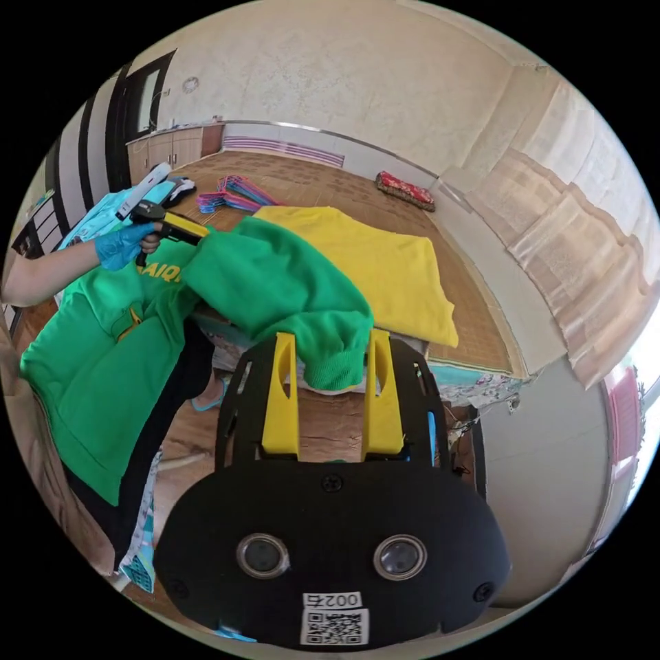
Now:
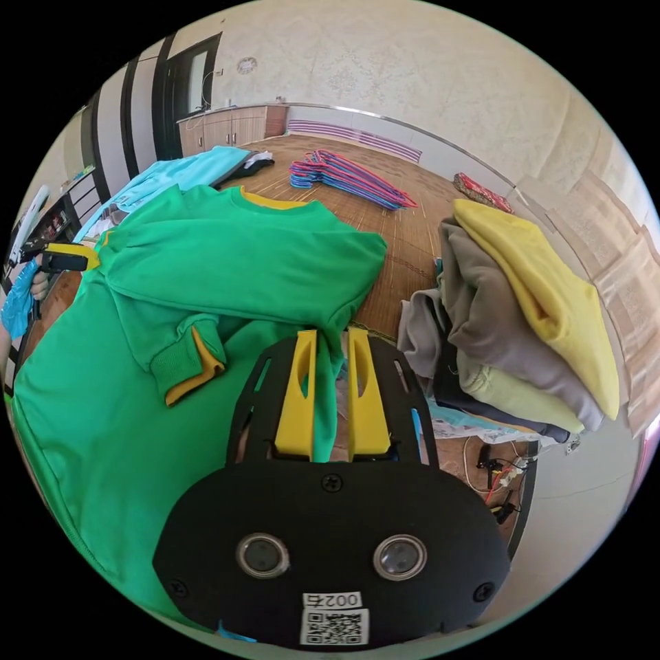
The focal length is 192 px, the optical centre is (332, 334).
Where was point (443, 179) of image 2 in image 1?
[364, 179]
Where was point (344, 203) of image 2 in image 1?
[237, 221]
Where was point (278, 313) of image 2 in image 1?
[166, 295]
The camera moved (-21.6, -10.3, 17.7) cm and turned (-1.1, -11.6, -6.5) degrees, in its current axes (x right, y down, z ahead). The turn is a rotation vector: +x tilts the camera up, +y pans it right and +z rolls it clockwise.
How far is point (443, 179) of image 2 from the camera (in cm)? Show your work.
Same point in image 1: (364, 179)
Lens distortion: too large to triangulate
Depth ≈ 128.4 cm
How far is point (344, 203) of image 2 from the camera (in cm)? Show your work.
Same point in image 1: (237, 221)
Lens distortion: too large to triangulate
Depth ≈ 45.8 cm
